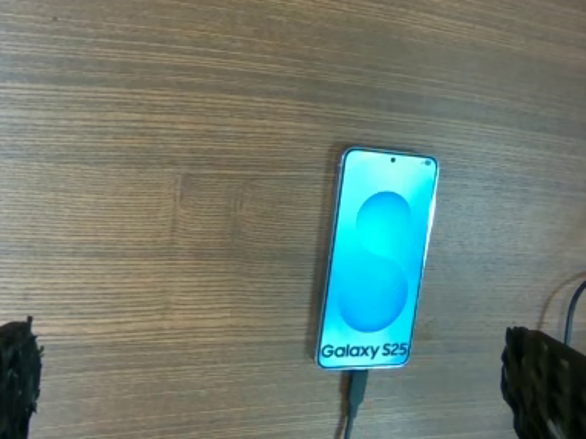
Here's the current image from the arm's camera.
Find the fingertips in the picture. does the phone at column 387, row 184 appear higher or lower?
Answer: Higher
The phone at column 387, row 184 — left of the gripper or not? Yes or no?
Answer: No
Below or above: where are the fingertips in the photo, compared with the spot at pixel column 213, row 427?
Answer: Above
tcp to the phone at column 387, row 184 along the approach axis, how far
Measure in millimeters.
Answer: 215
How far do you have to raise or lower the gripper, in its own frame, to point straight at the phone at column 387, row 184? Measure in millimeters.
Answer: 74 down
